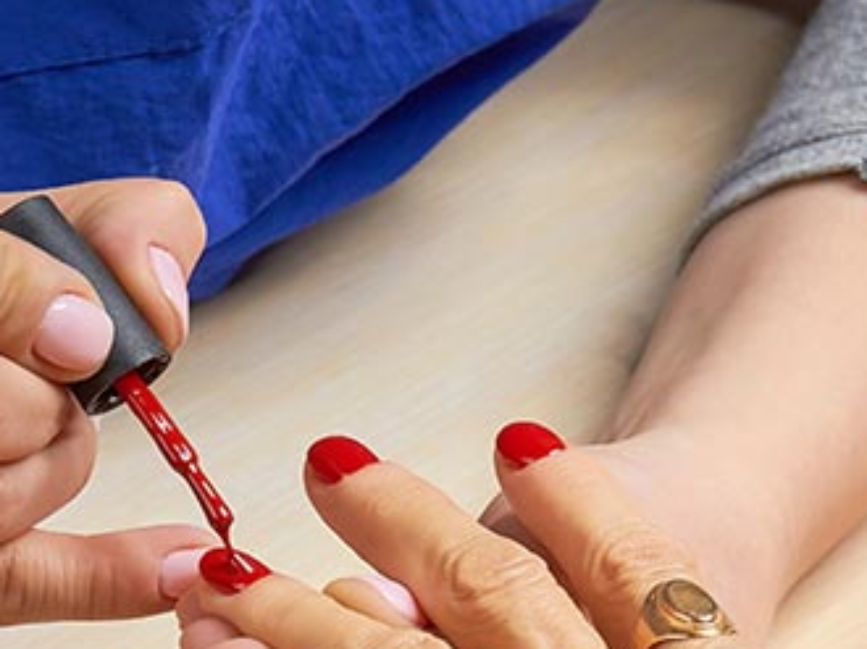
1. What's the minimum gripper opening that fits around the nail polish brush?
Around 17 millimeters across.
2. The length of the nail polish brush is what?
Maybe 65 millimeters.
